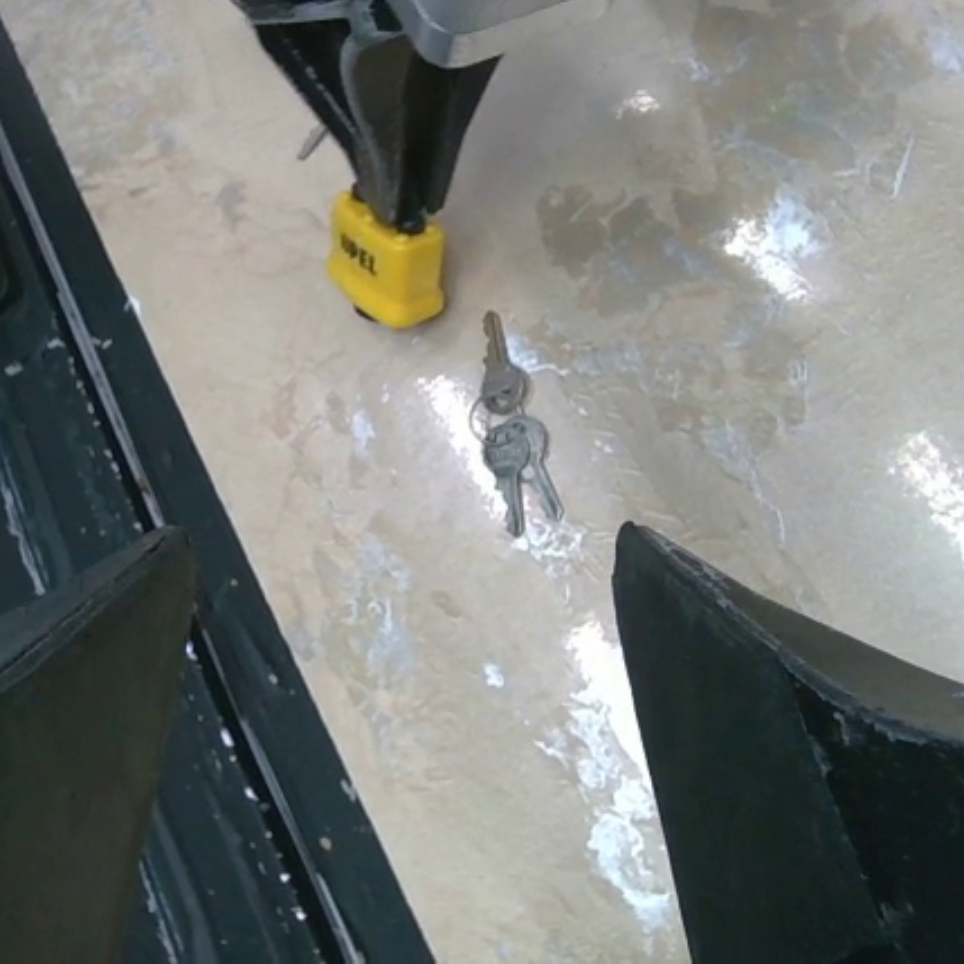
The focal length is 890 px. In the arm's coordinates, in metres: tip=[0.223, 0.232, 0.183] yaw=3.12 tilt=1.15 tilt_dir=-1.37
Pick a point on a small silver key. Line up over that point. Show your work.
Small silver key: pixel (504, 385)
Going straight down, the gripper lands at: (625, 590)
Offset right in the image ≈ -0.041 m
Offset up in the image ≈ 0.075 m
Image right, in the arm's axes = (cos(yaw), sin(yaw)) = (cos(3.12), sin(3.12)) = (-1.000, 0.022)
Image up, in the arm's axes = (-sin(yaw), cos(yaw)) = (-0.022, -1.000)
Move = offset right × image right + offset up × image up = -0.041 × (-1.000, 0.022) + 0.075 × (-0.022, -1.000) = (0.039, -0.076) m
Goal = tip + move = (0.223, 0.232) + (0.039, -0.076) = (0.262, 0.156) m
Distance to move = √(0.039² + (-0.076)²) = 0.085 m
Lined up already (within 0.02 m)? 0.085 ≥ 0.02, so no
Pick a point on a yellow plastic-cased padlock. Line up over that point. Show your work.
Yellow plastic-cased padlock: pixel (383, 268)
Going straight down, the gripper lands at: (625, 590)
Offset right in the image ≈ -0.071 m
Offset up in the image ≈ 0.112 m
Image right, in the arm's axes = (cos(yaw), sin(yaw)) = (cos(3.12), sin(3.12)) = (-1.000, 0.022)
Image up, in the arm's axes = (-sin(yaw), cos(yaw)) = (-0.022, -1.000)
Move = offset right × image right + offset up × image up = -0.071 × (-1.000, 0.022) + 0.112 × (-0.022, -1.000) = (0.069, -0.114) m
Goal = tip + move = (0.223, 0.232) + (0.069, -0.114) = (0.292, 0.118) m
Distance to move = √(0.069² + (-0.114)²) = 0.133 m
Lined up already (within 0.02 m)? 0.133 ≥ 0.02, so no
